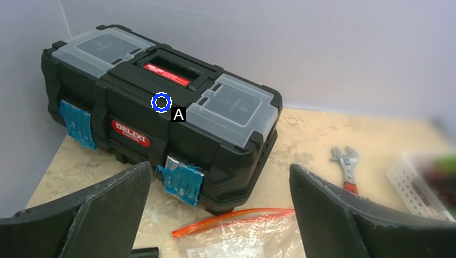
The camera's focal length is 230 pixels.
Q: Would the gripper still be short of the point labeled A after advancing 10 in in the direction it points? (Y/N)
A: N.
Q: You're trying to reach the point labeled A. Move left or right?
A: Left.
